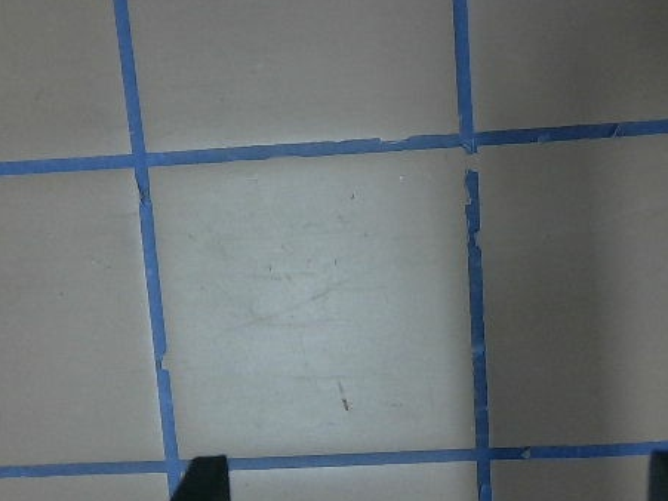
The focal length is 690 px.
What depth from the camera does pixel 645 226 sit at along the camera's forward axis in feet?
1.55

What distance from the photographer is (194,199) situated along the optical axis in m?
0.51

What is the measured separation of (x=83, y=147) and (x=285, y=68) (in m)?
0.16

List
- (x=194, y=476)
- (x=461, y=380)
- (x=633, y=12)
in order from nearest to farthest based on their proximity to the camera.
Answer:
(x=194, y=476)
(x=633, y=12)
(x=461, y=380)

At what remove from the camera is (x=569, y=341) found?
0.49 meters

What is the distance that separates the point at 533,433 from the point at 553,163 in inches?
7.92

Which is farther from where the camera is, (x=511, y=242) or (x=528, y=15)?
(x=511, y=242)

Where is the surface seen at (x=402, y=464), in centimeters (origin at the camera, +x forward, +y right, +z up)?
(52.5, 5.2, -16.2)

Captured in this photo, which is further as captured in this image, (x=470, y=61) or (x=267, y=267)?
(x=267, y=267)

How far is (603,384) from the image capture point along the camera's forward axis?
49.7 cm

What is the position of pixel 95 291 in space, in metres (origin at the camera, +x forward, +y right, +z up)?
(0.525, -0.177, -0.030)

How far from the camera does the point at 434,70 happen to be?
0.47 m

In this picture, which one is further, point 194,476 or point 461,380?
point 461,380

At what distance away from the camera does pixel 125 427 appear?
54.3 centimetres

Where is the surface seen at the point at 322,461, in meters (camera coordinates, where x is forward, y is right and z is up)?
(0.531, -0.009, -0.161)

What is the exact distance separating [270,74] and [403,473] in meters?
0.31

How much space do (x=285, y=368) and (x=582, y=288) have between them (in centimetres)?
22.6

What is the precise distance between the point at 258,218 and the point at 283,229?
20 mm

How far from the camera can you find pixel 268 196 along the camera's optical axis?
49.8 centimetres

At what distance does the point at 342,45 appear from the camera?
473mm

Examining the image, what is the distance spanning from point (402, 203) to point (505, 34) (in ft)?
0.45

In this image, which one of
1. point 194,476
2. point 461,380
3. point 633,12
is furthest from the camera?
point 461,380

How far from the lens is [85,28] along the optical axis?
490mm
